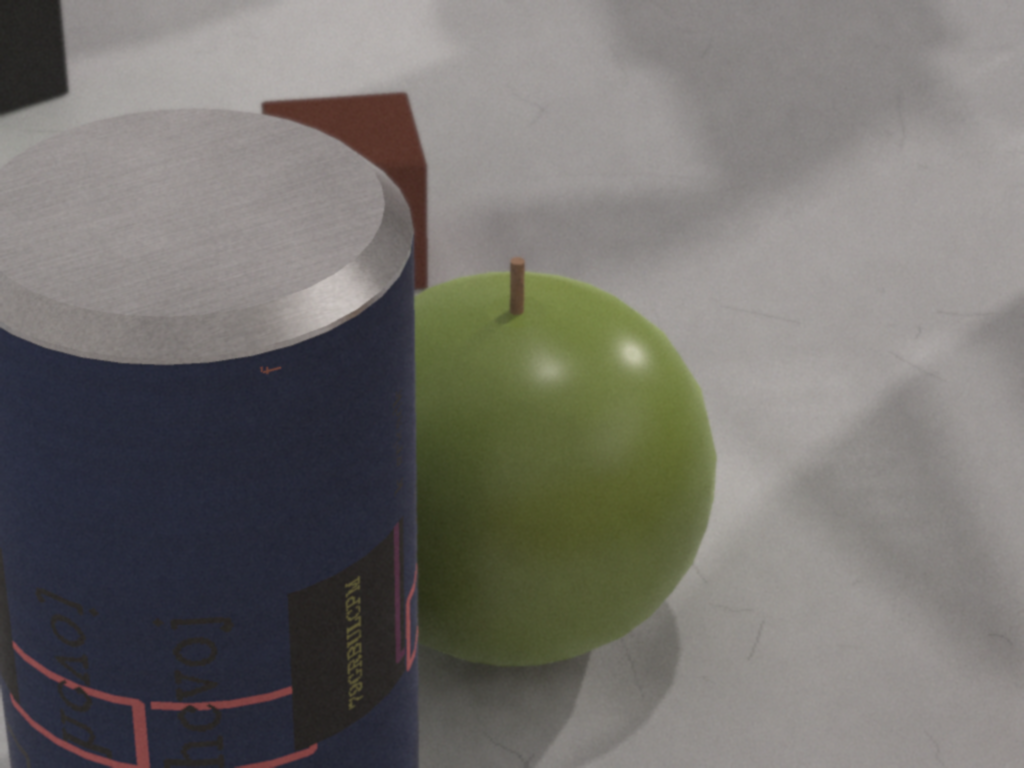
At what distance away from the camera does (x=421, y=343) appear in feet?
1.516

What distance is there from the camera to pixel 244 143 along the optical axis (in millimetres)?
399

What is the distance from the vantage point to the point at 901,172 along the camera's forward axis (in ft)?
2.099

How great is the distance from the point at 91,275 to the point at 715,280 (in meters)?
0.253

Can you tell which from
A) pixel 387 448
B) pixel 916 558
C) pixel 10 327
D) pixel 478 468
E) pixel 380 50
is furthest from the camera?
pixel 380 50

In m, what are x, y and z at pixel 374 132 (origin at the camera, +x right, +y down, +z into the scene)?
(-0.030, -0.054, 0.586)

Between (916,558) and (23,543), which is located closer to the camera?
(23,543)

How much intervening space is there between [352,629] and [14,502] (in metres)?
0.053

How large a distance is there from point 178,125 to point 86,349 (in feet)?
0.182

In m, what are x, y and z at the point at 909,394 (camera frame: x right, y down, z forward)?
(0.083, 0.002, 0.563)

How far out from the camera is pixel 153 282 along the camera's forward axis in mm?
367

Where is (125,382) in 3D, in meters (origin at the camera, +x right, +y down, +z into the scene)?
(-0.052, 0.000, 0.361)

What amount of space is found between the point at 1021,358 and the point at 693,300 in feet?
0.236

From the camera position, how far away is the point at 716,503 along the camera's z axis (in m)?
0.531

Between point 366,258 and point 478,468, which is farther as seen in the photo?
point 478,468

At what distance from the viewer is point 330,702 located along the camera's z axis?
1.320 ft

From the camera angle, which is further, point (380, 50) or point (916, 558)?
point (380, 50)

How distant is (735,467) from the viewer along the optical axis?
54.1 cm

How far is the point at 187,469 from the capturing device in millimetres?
369

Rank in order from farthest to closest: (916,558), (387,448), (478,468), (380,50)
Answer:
(380,50) → (916,558) → (478,468) → (387,448)

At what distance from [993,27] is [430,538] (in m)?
0.310

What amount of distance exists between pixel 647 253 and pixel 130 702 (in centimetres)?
24.3

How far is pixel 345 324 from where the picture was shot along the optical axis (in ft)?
1.209
